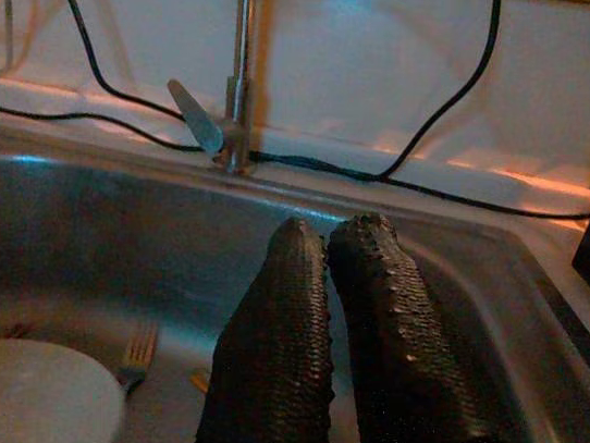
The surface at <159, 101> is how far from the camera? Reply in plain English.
The depth is 0.464 m.
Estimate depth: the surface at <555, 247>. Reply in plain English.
It's roughly 0.357 m from the lens.
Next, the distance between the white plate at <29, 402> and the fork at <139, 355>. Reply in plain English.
About 0.114 m apart.
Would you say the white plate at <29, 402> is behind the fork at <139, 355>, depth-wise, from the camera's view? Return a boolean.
False
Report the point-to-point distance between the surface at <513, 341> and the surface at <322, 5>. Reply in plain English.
Just about 0.322 m.
